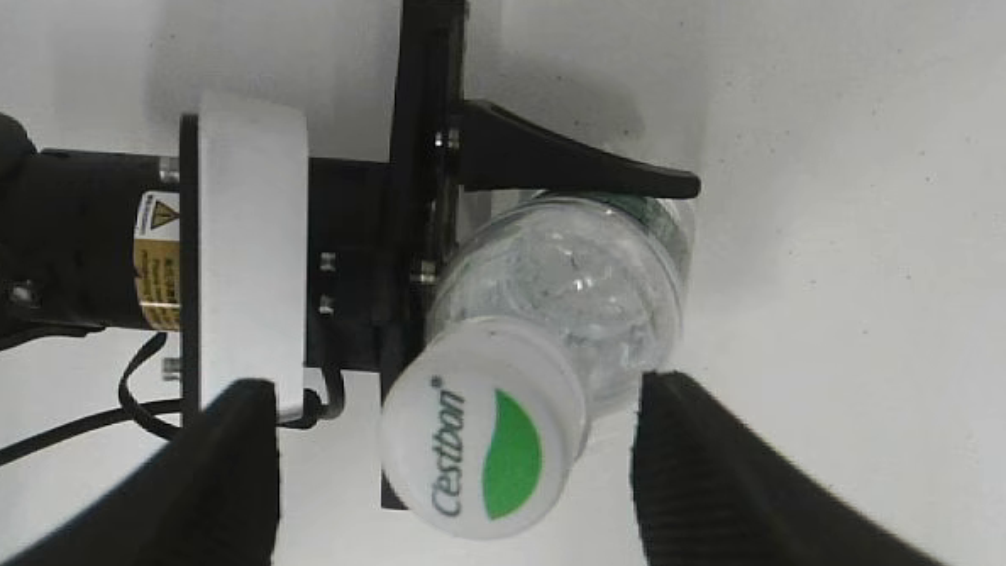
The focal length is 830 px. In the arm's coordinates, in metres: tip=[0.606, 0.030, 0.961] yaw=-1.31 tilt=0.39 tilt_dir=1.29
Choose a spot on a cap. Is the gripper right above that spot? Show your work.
Cap: at (490, 429)
Spot straight below the gripper: (498, 385)
Gap right in the image ≈ -0.001 m
Gap up in the image ≈ -0.007 m
Image right, in the arm's axes = (cos(yaw), sin(yaw)) = (cos(-1.31), sin(-1.31)) = (0.258, -0.966)
Image up, in the arm's axes = (-sin(yaw), cos(yaw)) = (0.966, 0.258)
Move = gap right × image right + gap up × image up = -0.001 × (0.258, -0.966) + (-0.007) × (0.966, 0.258) = (-0.007, -0.001) m
Goal = tip + move = (0.606, 0.030) + (-0.007, -0.001) = (0.599, 0.029) m
Distance to move = √((-0.007)² + (-0.001)²) = 0.007 m
Lined up (within 0.02 m)? 0.007 < 0.02, so yes
